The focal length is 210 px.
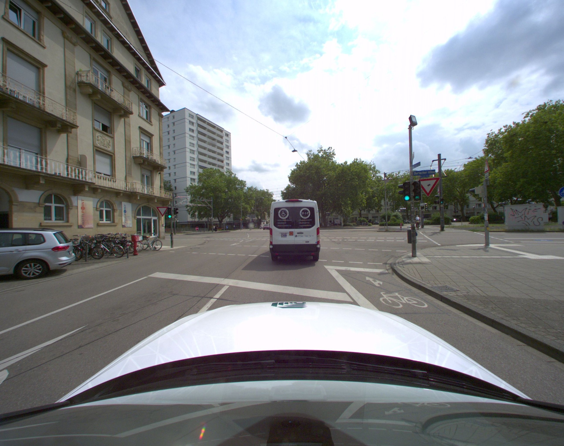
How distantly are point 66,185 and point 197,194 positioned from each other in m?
58.4

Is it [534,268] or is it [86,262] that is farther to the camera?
[86,262]

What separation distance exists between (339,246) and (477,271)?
7.66m

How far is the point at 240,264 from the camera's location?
825cm

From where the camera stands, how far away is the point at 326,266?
762cm

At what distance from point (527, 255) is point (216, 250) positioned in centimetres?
1437

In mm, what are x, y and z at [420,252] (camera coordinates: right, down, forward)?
(6489, 1442, 10203)

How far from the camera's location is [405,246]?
1224 cm

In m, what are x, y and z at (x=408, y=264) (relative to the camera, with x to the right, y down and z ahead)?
(4.13, 1.42, 7.08)

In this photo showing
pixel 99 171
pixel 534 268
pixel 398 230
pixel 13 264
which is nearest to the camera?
pixel 534 268

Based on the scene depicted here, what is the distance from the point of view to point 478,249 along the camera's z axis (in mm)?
9790

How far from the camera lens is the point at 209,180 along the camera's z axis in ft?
229

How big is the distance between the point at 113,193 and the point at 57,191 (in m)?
4.38

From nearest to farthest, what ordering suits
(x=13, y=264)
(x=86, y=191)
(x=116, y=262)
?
1. (x=13, y=264)
2. (x=116, y=262)
3. (x=86, y=191)

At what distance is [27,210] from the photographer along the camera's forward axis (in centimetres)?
1184

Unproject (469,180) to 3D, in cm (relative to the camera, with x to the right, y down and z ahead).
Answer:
(5489, -1227, 6322)

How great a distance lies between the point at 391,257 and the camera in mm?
9319

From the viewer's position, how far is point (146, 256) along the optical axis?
39.0 feet

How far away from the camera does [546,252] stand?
7.96m

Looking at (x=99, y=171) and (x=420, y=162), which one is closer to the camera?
(x=420, y=162)

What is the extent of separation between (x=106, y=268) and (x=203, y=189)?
6922 cm

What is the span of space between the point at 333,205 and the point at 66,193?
1958 inches
